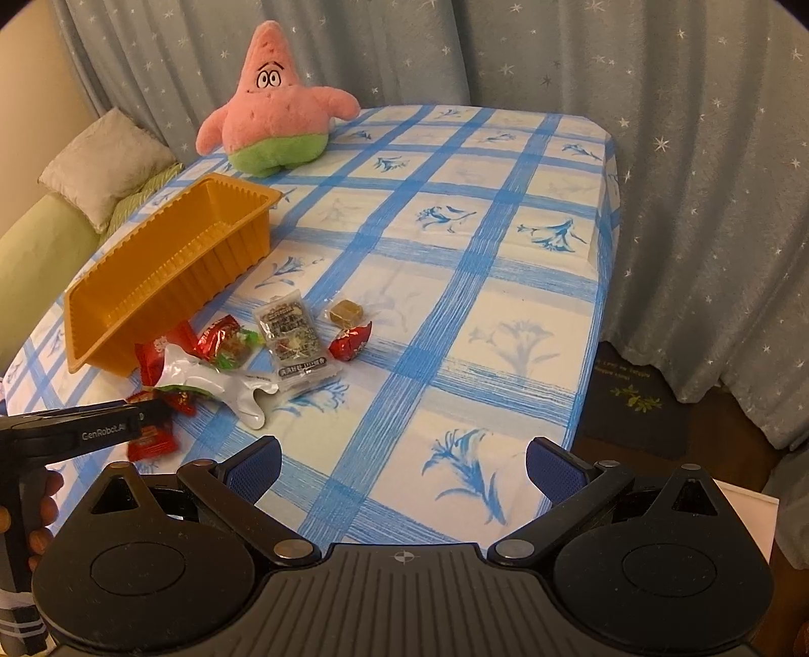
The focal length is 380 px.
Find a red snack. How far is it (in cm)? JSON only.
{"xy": [349, 343], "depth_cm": 26.0}
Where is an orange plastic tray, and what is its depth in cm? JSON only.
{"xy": [181, 270], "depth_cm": 29.2}
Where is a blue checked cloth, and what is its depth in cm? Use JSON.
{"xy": [470, 227], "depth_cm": 34.7}
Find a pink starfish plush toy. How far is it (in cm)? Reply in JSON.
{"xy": [273, 124], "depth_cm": 43.1}
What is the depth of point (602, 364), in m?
1.040
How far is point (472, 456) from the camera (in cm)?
21.6
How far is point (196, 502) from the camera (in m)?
0.069
